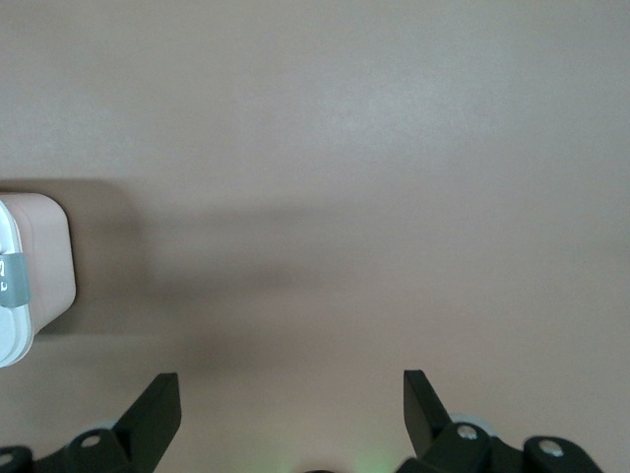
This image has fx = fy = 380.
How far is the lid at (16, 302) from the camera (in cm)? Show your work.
True size ≈ 17.4 cm
Edges: (16, 227), (16, 361)
Apparent size = 361 − 227 = 134 px
Distance = focal length × true size ÷ apparent size = 380 × 17.4 ÷ 134 = 49.3 cm
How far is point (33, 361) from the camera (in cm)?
65.7
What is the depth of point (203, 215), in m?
0.593
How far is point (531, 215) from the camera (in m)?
0.575
